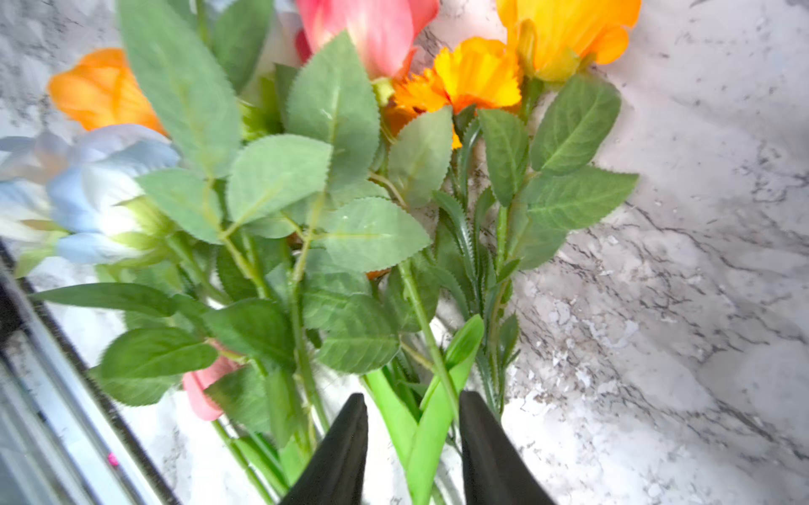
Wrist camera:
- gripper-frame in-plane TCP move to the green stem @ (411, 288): 0cm to the right / 1cm up.
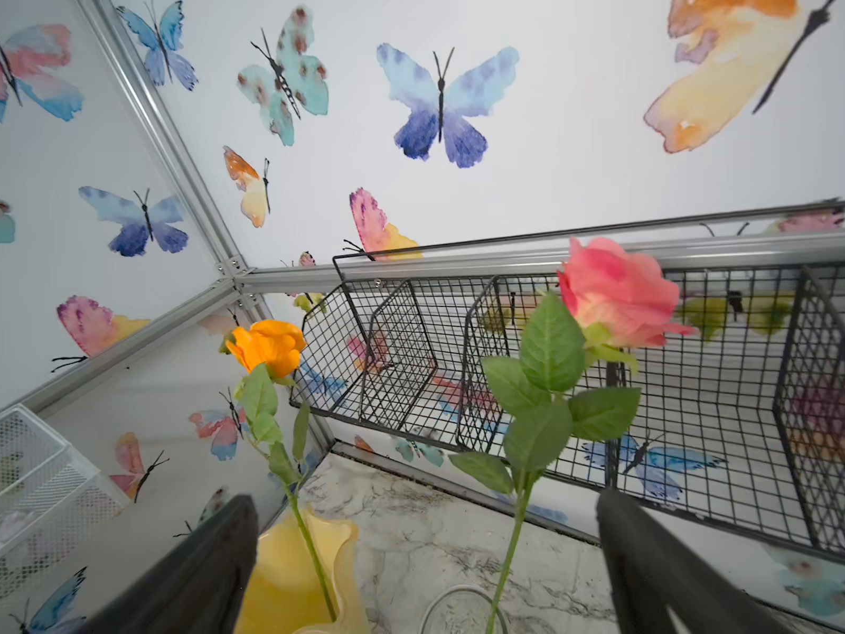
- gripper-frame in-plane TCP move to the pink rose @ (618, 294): 10cm to the right / 1cm up.
